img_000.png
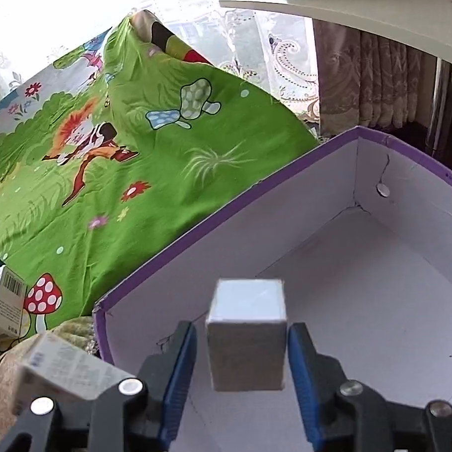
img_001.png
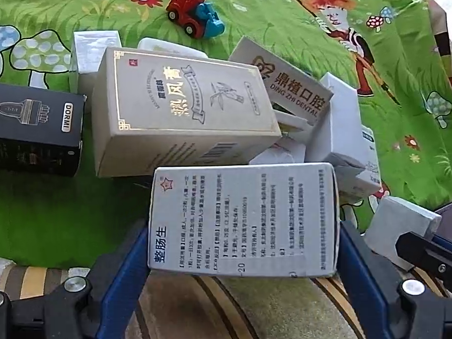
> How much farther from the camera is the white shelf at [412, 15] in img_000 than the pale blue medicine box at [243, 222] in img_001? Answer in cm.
14.7 cm.
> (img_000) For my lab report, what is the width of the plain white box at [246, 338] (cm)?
About 3.0 cm.
